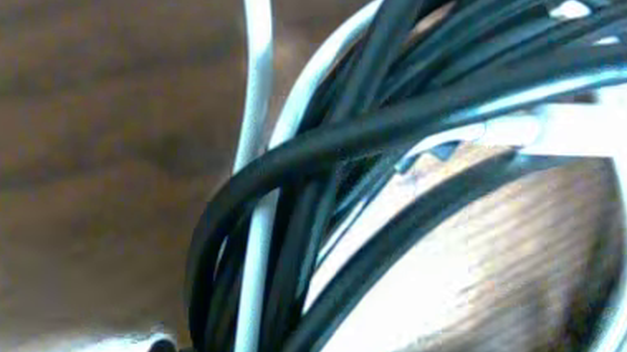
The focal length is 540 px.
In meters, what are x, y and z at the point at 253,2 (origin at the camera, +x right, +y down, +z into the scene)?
(-0.011, -0.031, 0.096)

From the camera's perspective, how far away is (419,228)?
4.21 inches

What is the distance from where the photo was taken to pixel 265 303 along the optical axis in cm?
8.7

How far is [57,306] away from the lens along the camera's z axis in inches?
3.72

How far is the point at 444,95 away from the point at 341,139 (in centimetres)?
1.7

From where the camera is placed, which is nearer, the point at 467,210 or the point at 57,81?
the point at 57,81

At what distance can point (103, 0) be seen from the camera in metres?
0.087

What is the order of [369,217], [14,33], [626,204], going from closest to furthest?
1. [14,33]
2. [369,217]
3. [626,204]

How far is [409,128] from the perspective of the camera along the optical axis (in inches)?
3.36

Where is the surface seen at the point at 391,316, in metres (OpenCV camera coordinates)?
(0.017, 0.031, 0.123)

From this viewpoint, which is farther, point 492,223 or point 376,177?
point 492,223

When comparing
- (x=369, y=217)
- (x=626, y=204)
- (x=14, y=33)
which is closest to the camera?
(x=14, y=33)

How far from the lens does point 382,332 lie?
0.123 metres

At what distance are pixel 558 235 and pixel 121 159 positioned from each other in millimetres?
102

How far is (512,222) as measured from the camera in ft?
0.423

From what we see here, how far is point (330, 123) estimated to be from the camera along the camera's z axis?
8.7 cm

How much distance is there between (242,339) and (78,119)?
47 mm

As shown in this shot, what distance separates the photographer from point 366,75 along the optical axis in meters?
0.090

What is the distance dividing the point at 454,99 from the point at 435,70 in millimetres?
11

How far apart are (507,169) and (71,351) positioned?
0.092 m

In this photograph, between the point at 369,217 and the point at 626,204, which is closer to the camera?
the point at 369,217

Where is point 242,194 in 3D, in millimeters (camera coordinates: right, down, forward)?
(-12, 3, 86)

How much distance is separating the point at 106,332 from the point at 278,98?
0.184 ft
